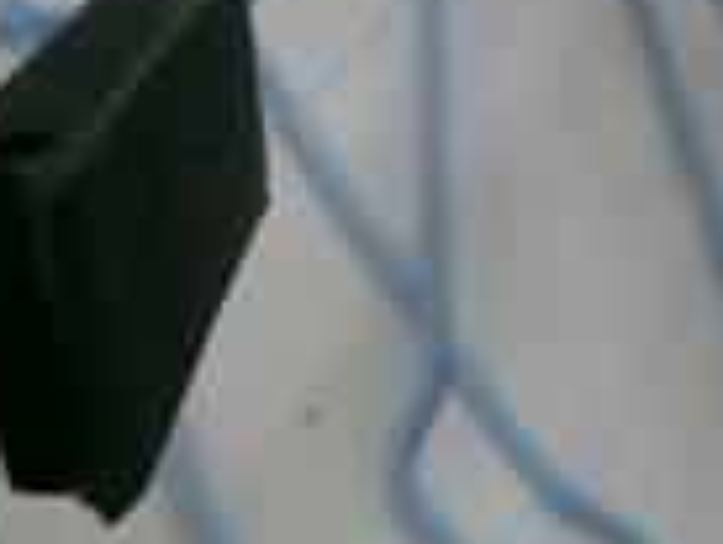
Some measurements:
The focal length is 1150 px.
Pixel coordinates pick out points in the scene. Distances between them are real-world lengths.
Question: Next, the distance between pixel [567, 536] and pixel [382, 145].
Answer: 0.091m

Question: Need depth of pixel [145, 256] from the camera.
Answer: 0.090m

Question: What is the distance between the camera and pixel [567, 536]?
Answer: 0.214m

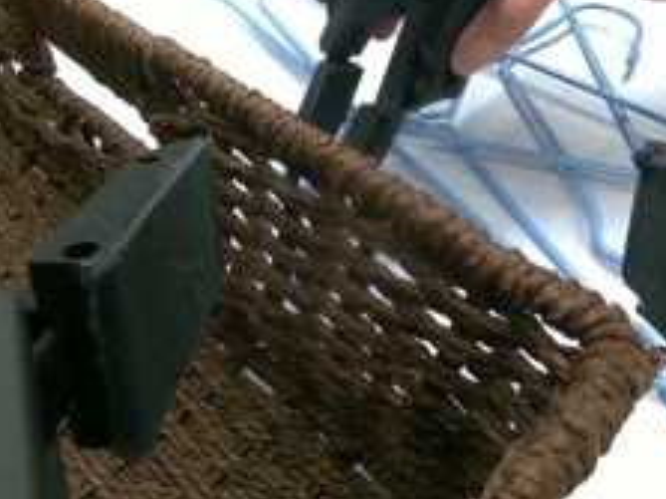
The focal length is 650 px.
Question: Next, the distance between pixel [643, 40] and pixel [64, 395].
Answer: 0.416m

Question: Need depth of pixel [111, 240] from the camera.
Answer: 0.079m

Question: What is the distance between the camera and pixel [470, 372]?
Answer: 0.142m

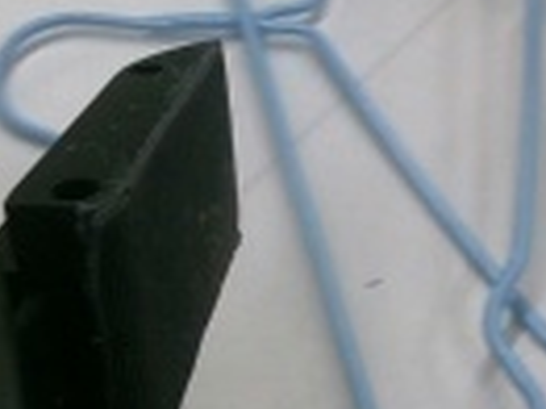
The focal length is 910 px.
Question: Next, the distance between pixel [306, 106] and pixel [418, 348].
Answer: 0.087m

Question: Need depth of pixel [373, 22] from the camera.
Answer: 0.299m

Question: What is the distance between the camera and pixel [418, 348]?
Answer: 0.232m

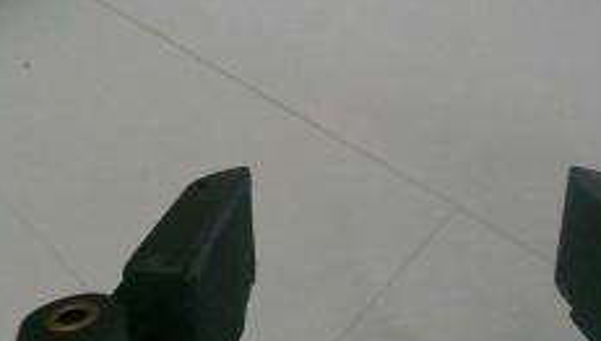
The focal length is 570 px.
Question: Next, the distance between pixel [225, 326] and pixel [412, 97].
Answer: 0.143m

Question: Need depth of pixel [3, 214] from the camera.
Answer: 0.209m

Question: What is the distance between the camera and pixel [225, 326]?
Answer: 0.086m

